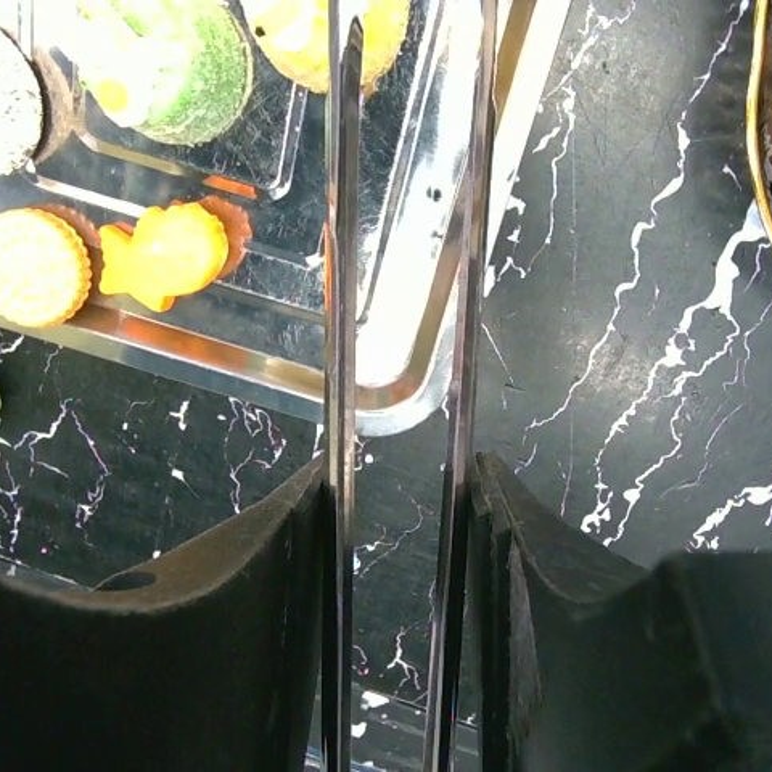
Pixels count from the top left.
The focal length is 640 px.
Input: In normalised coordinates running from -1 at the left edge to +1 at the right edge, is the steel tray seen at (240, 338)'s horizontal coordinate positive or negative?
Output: Negative.
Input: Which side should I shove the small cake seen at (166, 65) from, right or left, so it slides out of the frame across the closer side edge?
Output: Right.
